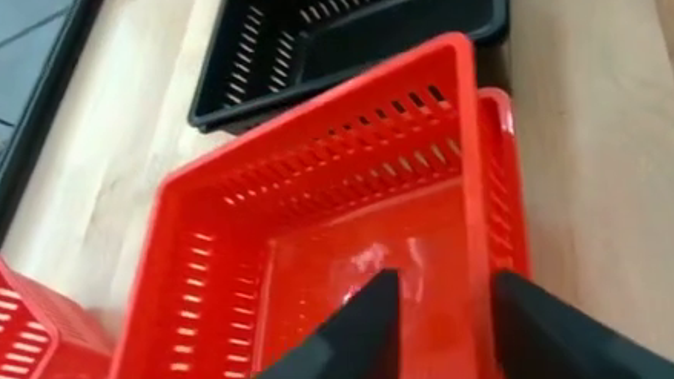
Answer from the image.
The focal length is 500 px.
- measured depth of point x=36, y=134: 0.485 m
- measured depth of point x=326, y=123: 0.175 m
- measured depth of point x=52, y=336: 0.246 m
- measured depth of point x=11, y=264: 0.414 m
